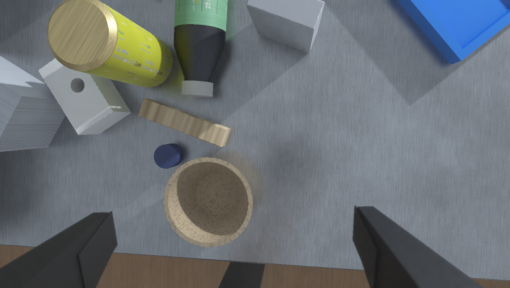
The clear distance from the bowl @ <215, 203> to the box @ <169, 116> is 1.4 cm.
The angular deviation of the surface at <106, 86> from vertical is 0°.
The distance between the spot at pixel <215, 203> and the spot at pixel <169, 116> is 10.1 cm.
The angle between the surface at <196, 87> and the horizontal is 13°.
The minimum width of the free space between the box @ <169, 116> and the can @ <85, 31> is 1.2 cm.
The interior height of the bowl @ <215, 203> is 4.2 cm.
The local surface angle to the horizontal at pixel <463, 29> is 0°.
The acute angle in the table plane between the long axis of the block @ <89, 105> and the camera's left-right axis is 58°.
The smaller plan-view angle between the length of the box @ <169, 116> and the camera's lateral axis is 20°.
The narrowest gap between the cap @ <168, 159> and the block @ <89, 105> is 5.1 cm.
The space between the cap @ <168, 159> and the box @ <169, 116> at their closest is 1.6 cm.
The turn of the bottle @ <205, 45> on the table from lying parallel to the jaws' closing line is 85°.
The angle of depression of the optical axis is 83°.
